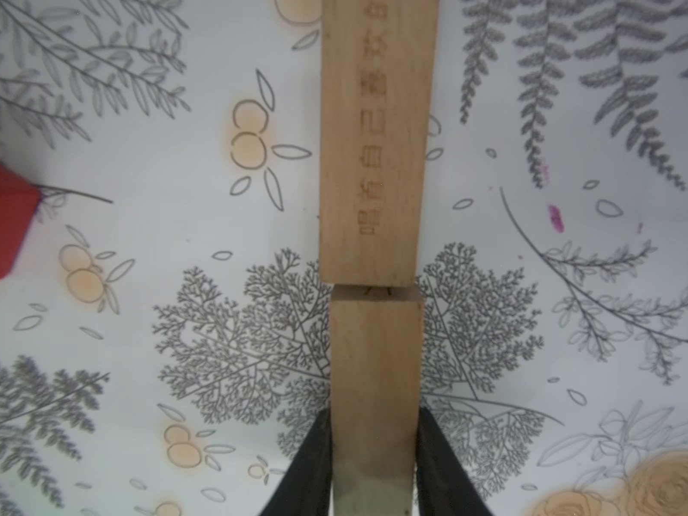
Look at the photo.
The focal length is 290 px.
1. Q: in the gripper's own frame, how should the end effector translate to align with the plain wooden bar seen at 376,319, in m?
right: 0.001 m / up: 0.042 m
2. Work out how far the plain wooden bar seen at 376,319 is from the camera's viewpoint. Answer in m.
roughly 0.074 m
